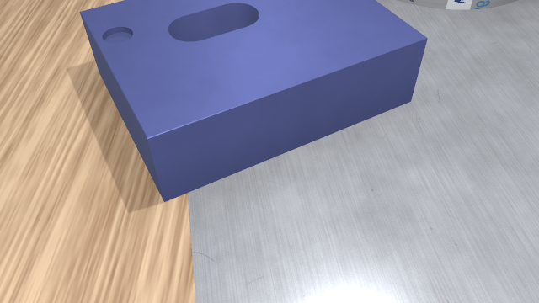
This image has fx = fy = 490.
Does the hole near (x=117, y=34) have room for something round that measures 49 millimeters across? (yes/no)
No.
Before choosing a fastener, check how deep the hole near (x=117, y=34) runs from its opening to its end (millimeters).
5 millimeters.
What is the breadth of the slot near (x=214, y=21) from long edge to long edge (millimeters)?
38 millimeters.
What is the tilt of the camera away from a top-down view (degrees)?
44°.
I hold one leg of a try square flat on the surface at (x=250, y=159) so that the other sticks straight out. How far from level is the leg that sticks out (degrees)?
0°.
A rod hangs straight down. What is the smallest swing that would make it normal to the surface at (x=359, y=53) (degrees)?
0°.
